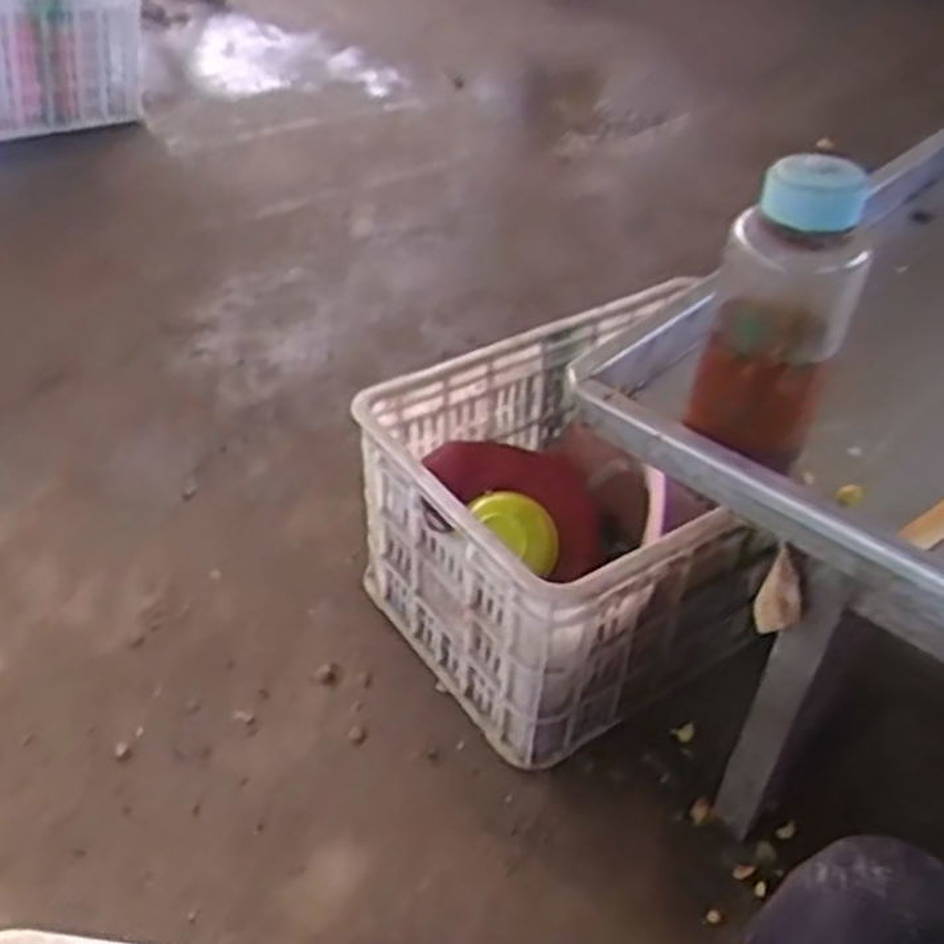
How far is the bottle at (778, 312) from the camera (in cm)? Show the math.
Endpoints: (838, 156), (727, 448)
Actual size ≈ 23.1 cm
Apparent size = √((838 − 727)² + (448 − 156)²) = 312 px
Focal length ≈ 1000 px
Distance from the camera = focal length × actual size ÷ apparent size = 1000 × 23.1 ÷ 312 = 74.0 cm
